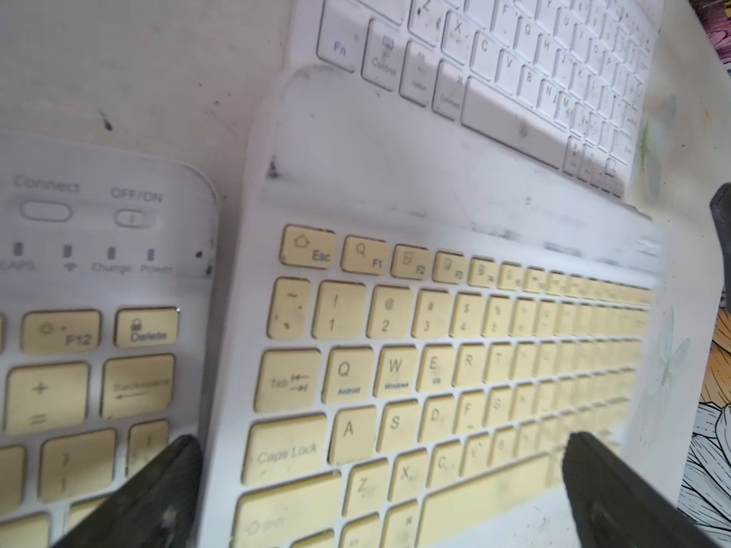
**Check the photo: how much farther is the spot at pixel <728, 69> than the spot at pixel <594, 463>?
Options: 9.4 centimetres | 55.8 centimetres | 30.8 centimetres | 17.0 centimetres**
30.8 centimetres

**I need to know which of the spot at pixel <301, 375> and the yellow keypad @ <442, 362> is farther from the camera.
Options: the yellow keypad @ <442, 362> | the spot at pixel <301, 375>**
the yellow keypad @ <442, 362>

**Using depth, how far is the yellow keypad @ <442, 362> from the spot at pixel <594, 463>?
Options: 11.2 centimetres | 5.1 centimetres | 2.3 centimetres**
5.1 centimetres

